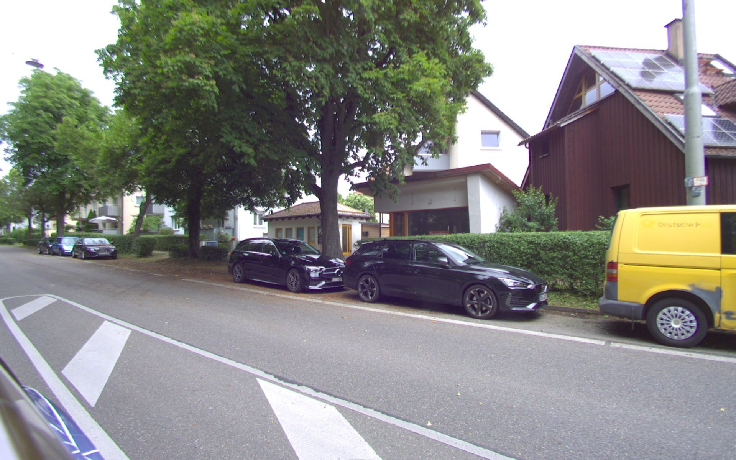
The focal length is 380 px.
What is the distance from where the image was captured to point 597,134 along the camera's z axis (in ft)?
49.3

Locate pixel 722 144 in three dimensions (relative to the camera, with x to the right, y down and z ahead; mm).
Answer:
(10277, -2326, 10912)

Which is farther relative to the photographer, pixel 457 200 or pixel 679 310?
pixel 457 200

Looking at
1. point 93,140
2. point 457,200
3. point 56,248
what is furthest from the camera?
point 56,248

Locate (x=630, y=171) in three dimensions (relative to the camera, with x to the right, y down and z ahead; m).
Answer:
(9.44, -1.94, 13.47)

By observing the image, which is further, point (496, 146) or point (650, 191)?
point (496, 146)

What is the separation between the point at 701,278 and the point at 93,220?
2175 inches

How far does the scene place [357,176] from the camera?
52.0ft

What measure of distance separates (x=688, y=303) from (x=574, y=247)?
324cm

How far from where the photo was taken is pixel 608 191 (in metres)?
14.6

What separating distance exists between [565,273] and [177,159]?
1479cm

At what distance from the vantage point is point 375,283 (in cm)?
869

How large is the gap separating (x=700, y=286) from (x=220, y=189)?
18.7 metres

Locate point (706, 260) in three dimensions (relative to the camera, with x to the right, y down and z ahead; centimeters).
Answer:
(457, 41, 509)

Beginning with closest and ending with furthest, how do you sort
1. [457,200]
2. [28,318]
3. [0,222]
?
[28,318], [457,200], [0,222]

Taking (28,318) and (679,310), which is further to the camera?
(28,318)

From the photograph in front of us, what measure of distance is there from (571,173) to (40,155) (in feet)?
140

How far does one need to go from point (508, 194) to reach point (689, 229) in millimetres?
12634

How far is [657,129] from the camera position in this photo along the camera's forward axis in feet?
41.0

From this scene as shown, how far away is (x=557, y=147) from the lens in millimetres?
15507

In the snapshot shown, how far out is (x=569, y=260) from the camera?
8.70 metres

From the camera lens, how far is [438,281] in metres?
7.59

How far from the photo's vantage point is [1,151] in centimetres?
3484
